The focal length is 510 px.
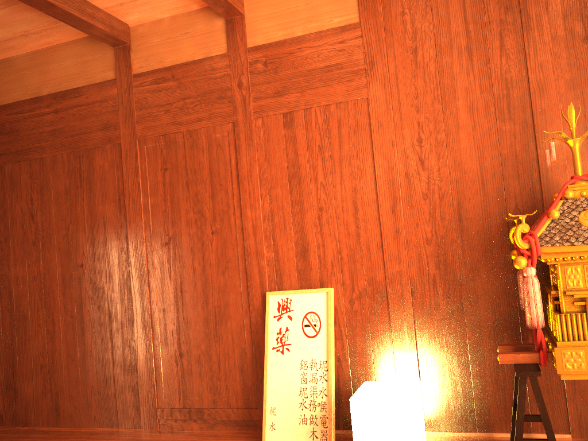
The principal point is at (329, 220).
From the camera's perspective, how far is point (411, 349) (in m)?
2.63

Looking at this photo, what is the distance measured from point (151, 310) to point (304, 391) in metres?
1.14

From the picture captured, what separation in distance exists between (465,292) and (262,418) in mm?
1343

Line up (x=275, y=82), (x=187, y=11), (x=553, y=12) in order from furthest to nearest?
(x=187, y=11) > (x=275, y=82) > (x=553, y=12)

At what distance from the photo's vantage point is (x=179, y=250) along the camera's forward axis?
3088 mm

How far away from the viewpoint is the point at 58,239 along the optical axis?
3.37 m

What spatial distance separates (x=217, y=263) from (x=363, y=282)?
889 millimetres

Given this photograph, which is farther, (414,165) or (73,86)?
(73,86)

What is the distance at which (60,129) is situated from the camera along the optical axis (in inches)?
133

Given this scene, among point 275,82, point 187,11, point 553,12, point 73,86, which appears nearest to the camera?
point 553,12

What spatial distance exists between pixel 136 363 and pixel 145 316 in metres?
0.31

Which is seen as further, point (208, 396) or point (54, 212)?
point (54, 212)

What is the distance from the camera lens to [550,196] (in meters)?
2.45

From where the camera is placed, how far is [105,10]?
3.02 meters

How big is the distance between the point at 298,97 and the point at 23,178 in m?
2.05

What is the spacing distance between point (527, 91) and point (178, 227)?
2.10m

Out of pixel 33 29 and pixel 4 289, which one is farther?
pixel 4 289

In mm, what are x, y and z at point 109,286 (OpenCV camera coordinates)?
(-1398, 419, 3231)

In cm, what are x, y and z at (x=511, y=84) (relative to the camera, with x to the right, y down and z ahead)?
(90, -68, 252)

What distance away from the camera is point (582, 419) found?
2380 mm

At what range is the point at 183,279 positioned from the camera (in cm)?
307

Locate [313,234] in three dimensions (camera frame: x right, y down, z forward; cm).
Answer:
(-9, 8, 282)

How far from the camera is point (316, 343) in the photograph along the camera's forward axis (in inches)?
106
